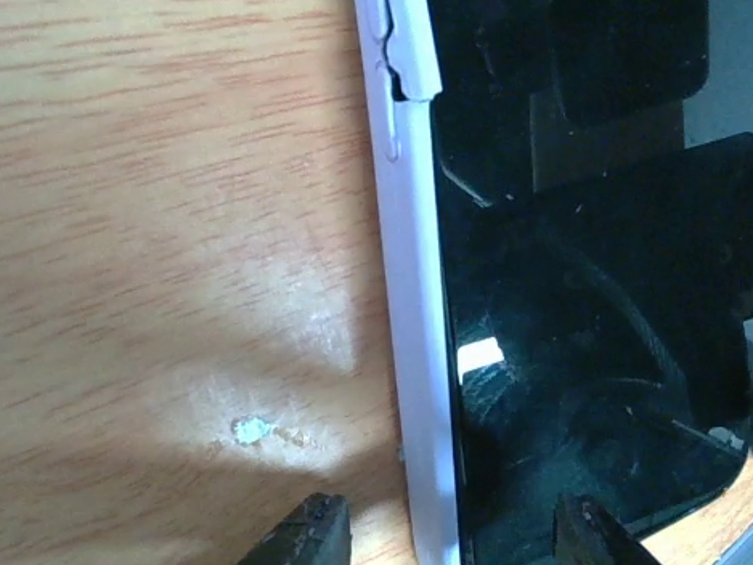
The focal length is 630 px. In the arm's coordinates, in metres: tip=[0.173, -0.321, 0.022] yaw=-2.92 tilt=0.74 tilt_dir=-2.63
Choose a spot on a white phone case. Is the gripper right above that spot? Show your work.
White phone case: pixel (416, 328)
Spot straight below the gripper: (438, 520)
Error right in the image ≈ -0.002 m
Error up in the image ≈ 0.031 m
Image right, in the arm's axes = (cos(yaw), sin(yaw)) = (cos(-2.92), sin(-2.92)) = (-0.976, -0.220)
Image up, in the arm's axes = (-sin(yaw), cos(yaw)) = (0.220, -0.976)
Move = error right · image right + error up · image up = -0.002 · (-0.976, -0.220) + 0.031 · (0.220, -0.976) = (0.009, -0.030) m
New position = tip + move = (0.173, -0.321) + (0.009, -0.030) = (0.182, -0.351) m
Length of the move = √(0.009² + (-0.030)²) = 0.031 m
Lined up (within 0.02 m)? 0.031 ≥ 0.02, so no
